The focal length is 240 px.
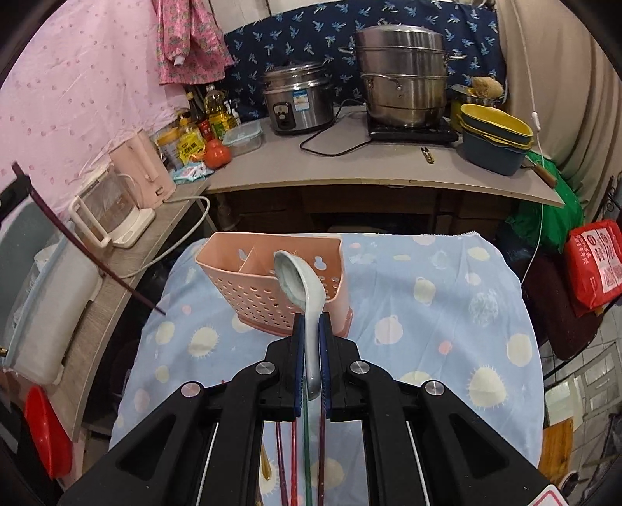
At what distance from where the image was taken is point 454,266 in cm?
34.6

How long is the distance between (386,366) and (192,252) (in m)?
0.473

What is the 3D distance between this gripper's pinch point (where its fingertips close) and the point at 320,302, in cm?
1.5

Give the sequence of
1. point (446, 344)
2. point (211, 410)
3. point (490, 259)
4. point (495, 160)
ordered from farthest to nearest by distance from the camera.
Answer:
1. point (495, 160)
2. point (490, 259)
3. point (446, 344)
4. point (211, 410)

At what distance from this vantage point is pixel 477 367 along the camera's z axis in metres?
0.243

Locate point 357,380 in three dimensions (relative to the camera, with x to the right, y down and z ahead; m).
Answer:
(0.014, 0.037, 0.068)

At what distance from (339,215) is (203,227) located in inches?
24.21

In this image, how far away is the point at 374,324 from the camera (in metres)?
0.338

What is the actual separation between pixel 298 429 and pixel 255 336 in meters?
0.161

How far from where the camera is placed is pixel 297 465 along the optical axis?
0.227m

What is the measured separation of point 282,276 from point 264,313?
7.16 inches

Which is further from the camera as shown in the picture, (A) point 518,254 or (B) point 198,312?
(A) point 518,254

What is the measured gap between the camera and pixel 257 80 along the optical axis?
88.0 centimetres

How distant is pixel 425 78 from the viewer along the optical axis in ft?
1.511

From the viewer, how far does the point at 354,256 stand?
1.322 ft

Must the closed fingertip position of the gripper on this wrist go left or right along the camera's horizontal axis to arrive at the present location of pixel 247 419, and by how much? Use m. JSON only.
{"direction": "left", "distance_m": 0.018}

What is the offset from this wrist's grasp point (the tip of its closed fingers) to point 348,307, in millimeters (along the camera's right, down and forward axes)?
(50, 28, 204)

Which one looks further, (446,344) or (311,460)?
(446,344)

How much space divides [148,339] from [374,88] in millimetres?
851

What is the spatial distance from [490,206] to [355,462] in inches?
30.32

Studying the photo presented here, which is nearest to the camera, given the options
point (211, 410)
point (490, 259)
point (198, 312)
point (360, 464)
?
point (211, 410)

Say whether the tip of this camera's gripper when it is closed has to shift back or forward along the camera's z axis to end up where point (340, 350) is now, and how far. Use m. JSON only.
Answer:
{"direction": "back", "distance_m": 0.043}

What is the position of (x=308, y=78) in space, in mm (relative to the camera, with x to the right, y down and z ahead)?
(-16, -614, 640)

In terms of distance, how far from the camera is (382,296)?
1.170 ft

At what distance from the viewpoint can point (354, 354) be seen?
84 millimetres

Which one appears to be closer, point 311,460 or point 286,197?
point 311,460

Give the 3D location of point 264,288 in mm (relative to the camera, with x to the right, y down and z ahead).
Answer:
(-55, 30, 266)
